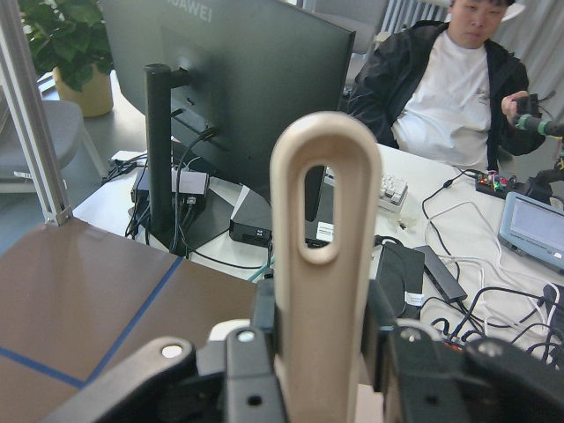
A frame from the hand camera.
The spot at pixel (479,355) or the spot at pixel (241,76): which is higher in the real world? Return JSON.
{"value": "spot at pixel (479,355)"}
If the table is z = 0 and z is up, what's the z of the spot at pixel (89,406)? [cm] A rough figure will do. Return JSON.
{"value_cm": 44}
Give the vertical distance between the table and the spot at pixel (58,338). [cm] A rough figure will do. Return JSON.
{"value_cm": 0}
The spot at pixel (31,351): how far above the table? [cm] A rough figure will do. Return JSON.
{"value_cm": 0}
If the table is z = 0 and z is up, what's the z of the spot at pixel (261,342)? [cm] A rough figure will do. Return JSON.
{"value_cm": 43}
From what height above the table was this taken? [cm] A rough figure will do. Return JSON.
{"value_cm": 52}
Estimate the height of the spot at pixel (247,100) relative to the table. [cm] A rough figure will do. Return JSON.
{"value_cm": 27}
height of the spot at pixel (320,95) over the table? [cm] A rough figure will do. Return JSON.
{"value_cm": 33}
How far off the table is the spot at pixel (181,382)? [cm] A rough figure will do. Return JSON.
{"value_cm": 43}
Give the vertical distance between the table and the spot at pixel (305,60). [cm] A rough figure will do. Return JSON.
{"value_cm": 37}
